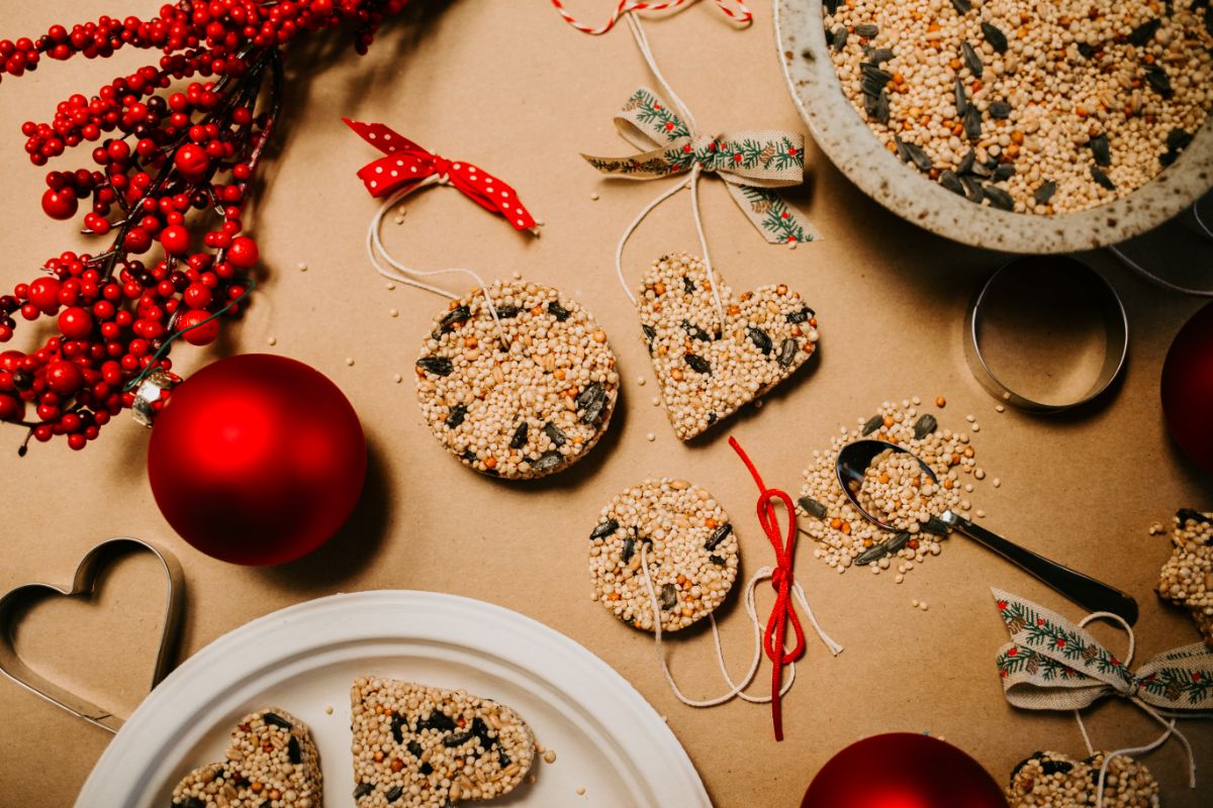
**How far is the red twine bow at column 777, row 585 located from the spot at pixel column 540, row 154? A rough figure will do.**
20 cm

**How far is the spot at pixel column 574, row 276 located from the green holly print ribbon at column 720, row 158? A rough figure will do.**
7 cm

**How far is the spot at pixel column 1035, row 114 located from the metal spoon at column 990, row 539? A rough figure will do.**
16 cm

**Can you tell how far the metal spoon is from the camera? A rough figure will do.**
41 cm

